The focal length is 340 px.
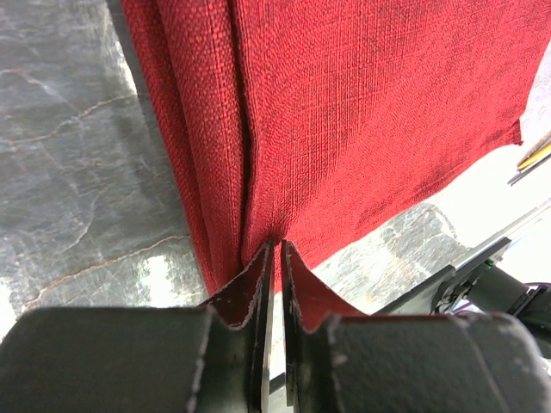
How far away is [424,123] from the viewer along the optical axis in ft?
0.566

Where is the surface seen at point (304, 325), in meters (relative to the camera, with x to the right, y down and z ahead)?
(0.005, 0.023, 0.066)

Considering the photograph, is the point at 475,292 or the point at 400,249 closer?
the point at 400,249

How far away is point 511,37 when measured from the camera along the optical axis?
18.1 centimetres

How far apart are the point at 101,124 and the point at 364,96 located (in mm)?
94

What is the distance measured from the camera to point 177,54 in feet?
0.266

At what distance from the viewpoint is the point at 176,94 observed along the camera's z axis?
3.49 inches

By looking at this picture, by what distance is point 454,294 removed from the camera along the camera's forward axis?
0.440m

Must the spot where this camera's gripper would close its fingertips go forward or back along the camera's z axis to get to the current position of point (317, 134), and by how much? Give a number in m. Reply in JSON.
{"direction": "back", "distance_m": 0.022}

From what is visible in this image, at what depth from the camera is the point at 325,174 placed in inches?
5.50

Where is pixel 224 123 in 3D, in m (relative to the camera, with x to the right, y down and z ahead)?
(-0.016, -0.024, 0.095)

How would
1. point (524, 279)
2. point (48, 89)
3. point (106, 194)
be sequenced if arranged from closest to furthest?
point (48, 89)
point (106, 194)
point (524, 279)

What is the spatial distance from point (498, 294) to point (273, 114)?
0.461m

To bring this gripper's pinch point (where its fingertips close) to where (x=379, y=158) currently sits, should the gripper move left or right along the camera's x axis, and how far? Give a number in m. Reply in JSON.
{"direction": "right", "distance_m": 0.050}

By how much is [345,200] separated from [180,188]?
0.283 ft

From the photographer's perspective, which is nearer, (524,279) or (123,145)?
(123,145)

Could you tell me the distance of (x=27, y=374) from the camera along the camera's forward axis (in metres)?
0.031

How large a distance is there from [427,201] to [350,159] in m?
0.124

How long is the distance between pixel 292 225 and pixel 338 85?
0.059 m

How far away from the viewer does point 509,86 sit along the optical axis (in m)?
0.207

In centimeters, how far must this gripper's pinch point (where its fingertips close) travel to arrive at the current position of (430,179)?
12.0

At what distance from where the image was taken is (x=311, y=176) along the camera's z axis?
0.136 m

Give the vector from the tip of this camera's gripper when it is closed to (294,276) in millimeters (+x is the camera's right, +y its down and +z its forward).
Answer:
(6, 3, -45)

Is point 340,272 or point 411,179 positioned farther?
point 340,272

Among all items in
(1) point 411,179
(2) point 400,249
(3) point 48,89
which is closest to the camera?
(3) point 48,89

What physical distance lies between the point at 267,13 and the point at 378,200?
0.122 m

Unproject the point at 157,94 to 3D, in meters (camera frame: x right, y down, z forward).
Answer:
(-0.032, -0.029, 0.087)
